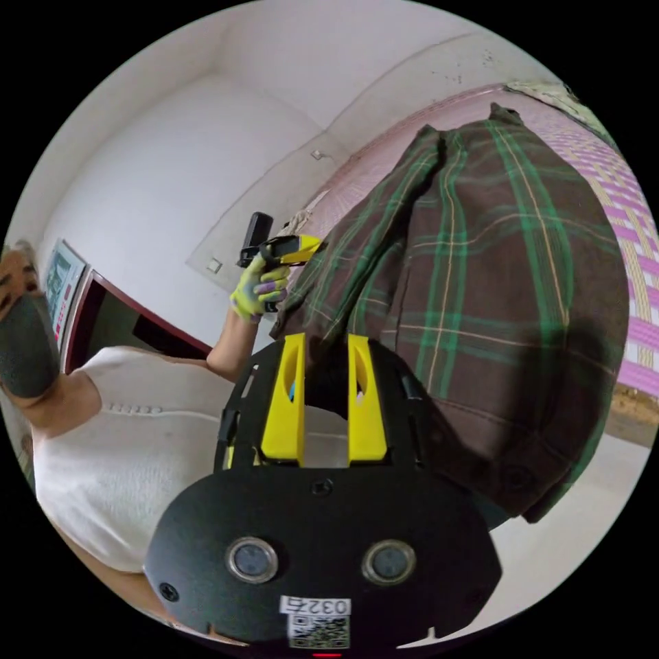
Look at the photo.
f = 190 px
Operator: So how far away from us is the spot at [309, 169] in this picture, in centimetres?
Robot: Maybe 143.1 centimetres.
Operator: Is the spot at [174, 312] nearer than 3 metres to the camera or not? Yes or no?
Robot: Yes
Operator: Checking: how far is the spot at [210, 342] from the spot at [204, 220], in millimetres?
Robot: It's about 987 millimetres.
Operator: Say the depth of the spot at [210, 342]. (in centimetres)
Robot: Approximately 141.5 centimetres.
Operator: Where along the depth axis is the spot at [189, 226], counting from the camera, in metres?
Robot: 1.116 metres from the camera.
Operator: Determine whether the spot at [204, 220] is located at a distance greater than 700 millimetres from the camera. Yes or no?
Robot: Yes
